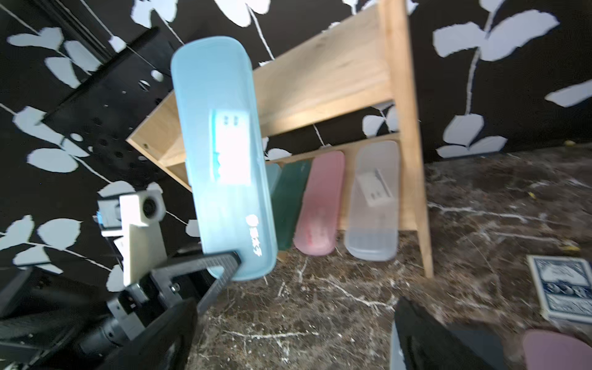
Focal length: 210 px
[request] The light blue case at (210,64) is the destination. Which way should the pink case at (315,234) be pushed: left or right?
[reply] left
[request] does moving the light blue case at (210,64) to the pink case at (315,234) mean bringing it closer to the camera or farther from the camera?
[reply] farther
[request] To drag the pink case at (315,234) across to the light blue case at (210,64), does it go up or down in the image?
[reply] up
